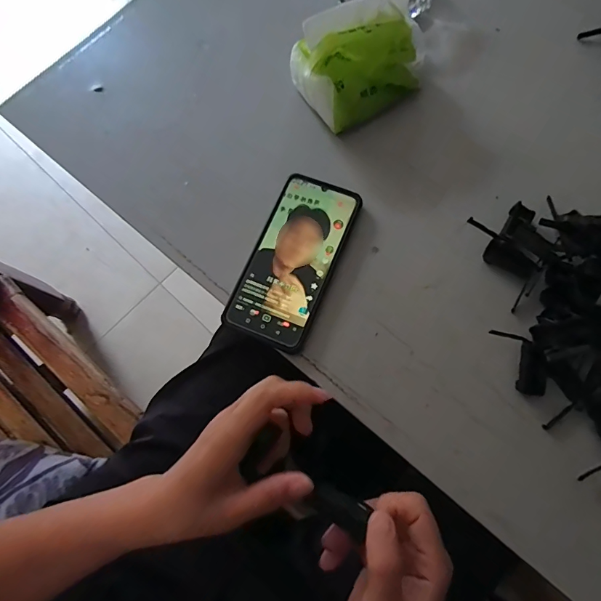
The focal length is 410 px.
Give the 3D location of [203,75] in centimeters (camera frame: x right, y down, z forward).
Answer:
(-11.3, -26.5, 48.9)

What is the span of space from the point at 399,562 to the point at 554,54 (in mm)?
535

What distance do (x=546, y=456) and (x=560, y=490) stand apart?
2.7 centimetres

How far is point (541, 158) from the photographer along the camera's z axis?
413 mm

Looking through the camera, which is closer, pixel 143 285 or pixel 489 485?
pixel 489 485

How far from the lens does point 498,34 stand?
1.543 feet

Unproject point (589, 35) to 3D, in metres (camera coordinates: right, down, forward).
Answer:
(0.333, -0.306, 0.454)

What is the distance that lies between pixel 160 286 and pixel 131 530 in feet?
2.653

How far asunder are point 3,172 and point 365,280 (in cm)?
117.7

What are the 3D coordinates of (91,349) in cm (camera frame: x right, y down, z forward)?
(-50.3, 12.0, 103.1)

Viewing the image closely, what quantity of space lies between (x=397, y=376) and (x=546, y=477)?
5.68 inches

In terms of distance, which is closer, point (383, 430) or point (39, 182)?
point (383, 430)

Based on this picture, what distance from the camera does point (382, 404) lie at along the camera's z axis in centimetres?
36.5

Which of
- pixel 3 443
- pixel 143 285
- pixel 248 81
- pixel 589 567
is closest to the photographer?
pixel 589 567

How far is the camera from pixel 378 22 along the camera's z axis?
0.389 meters

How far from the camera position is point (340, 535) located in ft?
0.912

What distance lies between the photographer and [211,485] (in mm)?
262

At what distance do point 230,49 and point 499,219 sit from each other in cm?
37.0

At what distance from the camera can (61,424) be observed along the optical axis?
612mm

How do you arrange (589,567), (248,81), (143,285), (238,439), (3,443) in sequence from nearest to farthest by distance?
(238,439)
(589,567)
(248,81)
(3,443)
(143,285)

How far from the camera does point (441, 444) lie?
0.349 metres

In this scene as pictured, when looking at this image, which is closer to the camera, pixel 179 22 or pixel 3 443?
pixel 179 22

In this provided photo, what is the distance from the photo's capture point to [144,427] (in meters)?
0.498
